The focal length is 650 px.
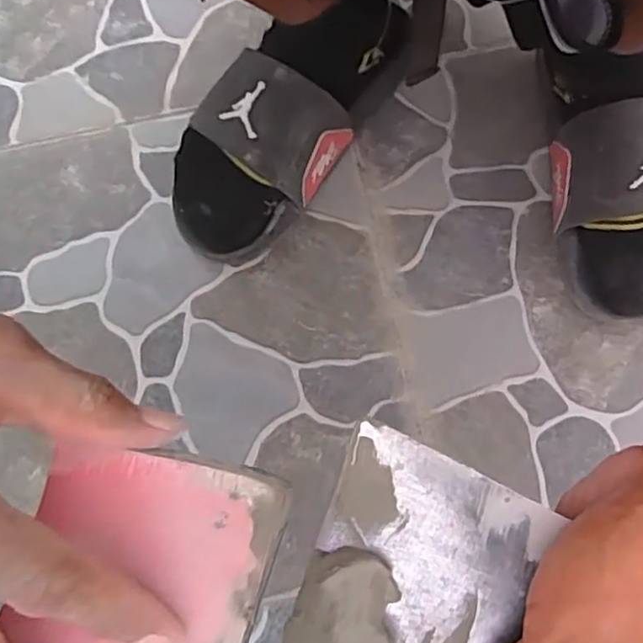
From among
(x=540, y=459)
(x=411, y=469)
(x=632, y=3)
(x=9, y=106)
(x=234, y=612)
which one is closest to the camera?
(x=234, y=612)

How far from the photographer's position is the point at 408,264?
487mm

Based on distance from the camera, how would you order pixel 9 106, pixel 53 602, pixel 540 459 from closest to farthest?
1. pixel 53 602
2. pixel 540 459
3. pixel 9 106

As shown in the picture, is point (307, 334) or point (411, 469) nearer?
point (411, 469)

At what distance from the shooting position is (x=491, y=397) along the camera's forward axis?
1.432ft

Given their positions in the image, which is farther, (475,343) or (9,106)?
(9,106)

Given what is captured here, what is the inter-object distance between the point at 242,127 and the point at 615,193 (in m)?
0.268

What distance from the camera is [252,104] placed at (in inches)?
19.03

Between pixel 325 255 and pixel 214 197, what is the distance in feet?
0.297

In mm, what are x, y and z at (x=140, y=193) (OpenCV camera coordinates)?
(-143, -104, 553)

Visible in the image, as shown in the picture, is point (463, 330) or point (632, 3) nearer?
point (632, 3)

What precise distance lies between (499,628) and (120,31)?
23.66 inches

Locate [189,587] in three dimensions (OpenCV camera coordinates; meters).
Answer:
(-0.044, 0.091, 0.227)

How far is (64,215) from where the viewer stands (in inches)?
21.72

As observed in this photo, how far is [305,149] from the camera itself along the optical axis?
486 millimetres

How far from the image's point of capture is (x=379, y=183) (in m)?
0.520

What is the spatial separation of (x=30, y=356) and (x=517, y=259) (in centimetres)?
35.3

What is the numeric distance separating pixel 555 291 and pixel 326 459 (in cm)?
20.2

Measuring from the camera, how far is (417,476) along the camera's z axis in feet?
0.792

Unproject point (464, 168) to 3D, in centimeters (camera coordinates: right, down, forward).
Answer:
(11.6, -12.1, 50.8)

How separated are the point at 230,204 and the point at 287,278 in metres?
0.068

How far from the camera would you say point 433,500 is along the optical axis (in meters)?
0.239

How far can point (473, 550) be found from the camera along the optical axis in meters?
0.232
